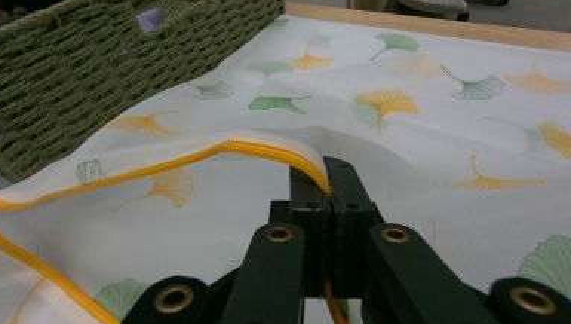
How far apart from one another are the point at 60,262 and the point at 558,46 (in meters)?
0.502

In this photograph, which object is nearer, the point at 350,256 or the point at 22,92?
the point at 350,256

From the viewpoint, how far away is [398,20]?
1.403 feet

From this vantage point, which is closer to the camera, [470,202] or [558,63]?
[470,202]

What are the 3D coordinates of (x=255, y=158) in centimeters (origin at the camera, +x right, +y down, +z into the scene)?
(-2.4, -0.3, 26.7)

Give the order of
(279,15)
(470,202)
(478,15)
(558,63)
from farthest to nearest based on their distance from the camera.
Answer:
(478,15), (279,15), (558,63), (470,202)

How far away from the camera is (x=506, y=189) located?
21.6 centimetres

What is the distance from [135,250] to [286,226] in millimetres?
179

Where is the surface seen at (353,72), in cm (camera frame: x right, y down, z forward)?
(7.2, -9.5, 33.9)

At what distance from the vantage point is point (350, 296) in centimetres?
8.0

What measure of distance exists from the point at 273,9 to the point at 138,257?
353 millimetres

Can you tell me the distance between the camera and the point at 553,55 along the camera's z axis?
0.320 meters

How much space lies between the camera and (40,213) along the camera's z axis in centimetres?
24.8

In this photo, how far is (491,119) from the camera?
0.266 metres

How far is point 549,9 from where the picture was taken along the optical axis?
4.960 feet

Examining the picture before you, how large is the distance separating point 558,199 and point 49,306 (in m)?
0.327

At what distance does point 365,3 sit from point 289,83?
1342 millimetres

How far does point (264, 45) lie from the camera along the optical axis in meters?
0.402

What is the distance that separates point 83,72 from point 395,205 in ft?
0.839

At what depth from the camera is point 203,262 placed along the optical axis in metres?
0.205

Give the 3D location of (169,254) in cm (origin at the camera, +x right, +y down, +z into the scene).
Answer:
(-7.5, 6.1, 21.2)

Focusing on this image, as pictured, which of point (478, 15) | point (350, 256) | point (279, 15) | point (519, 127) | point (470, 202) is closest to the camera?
point (350, 256)

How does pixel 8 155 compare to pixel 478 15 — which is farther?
pixel 478 15
